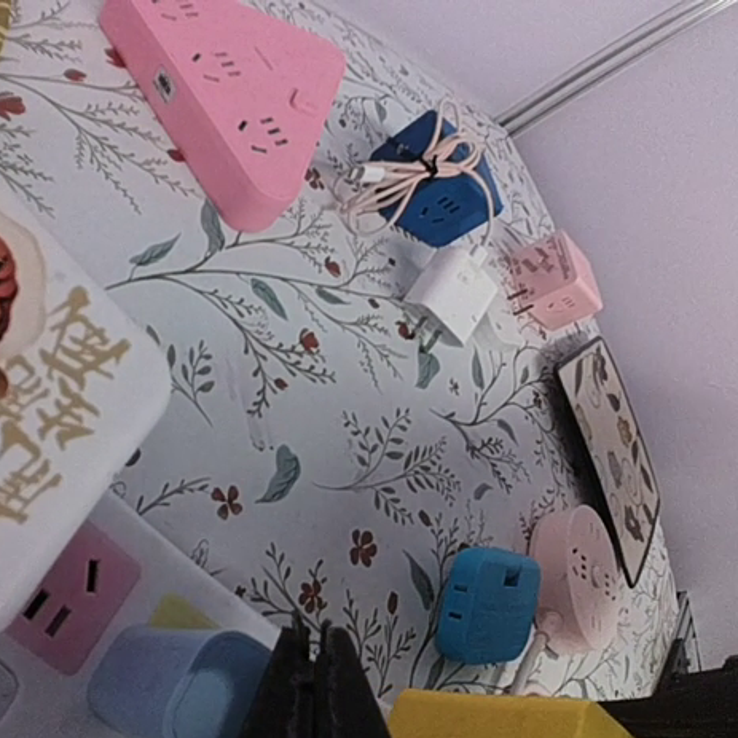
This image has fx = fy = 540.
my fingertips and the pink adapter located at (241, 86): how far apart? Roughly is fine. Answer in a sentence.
Measured from the fingertips, the pink adapter located at (241, 86) is 9 inches away.
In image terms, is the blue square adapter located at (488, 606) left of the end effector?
No
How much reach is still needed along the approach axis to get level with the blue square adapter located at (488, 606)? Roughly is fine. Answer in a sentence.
The approach-axis offset between the TCP and the blue square adapter located at (488, 606) is 4 inches.
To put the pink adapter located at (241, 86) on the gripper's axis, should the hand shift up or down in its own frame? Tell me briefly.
Move up.
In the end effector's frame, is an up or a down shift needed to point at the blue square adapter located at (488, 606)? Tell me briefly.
Move down.
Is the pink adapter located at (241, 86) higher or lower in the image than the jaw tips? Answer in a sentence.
In the image, the pink adapter located at (241, 86) appears higher than the jaw tips.
